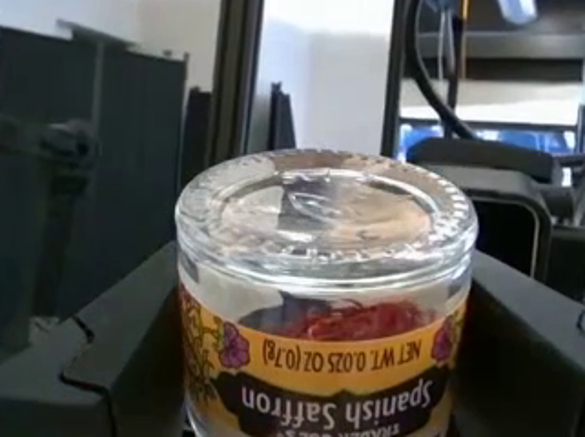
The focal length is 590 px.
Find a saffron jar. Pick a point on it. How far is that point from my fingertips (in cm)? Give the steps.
Where the fingertips would meet: at (320, 271), depth ≈ 10.9 cm
Saffron jar: at (327, 235), depth ≈ 7.4 cm
Forward = object depth - fingertip depth = 7.4 - 10.9 = -3.5 cm
Right of the fingertips ≈ -0.3 cm
Down from the fingertips ≈ -1.0 cm
Straight-line distance = √(forward² + right² + down²) = √((-3.5)² + (-0.3)² + (-1.0)²) = 3.7 cm
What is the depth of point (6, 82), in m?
2.806
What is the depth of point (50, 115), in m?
2.962
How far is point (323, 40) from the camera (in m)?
4.241
